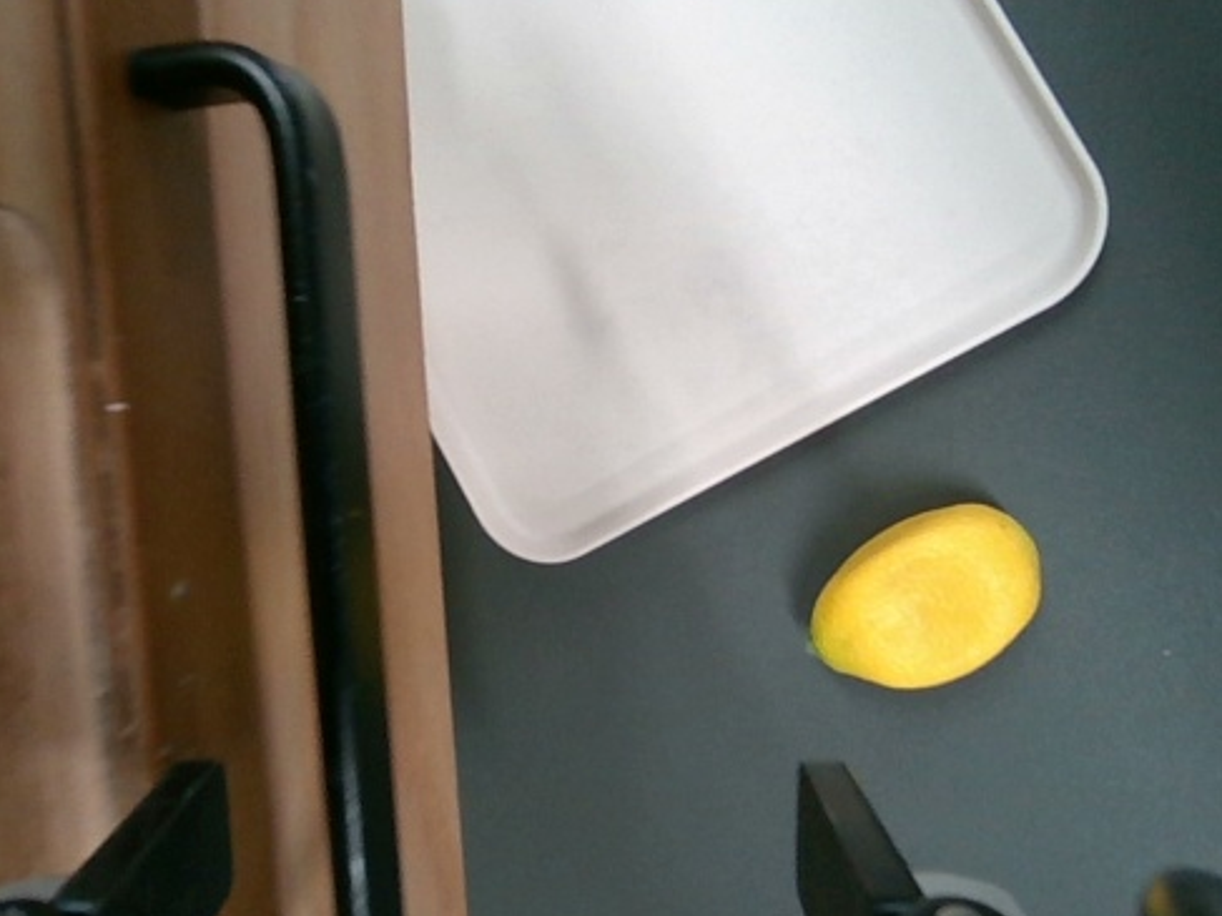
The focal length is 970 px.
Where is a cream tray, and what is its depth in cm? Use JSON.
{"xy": [728, 174], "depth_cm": 37.7}
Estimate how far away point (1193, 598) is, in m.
0.347
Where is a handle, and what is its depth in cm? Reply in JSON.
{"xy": [327, 550], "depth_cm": 15.7}
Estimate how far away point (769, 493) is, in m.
0.390
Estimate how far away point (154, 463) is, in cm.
15.6
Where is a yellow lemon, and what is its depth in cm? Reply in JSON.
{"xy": [927, 596], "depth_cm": 33.7}
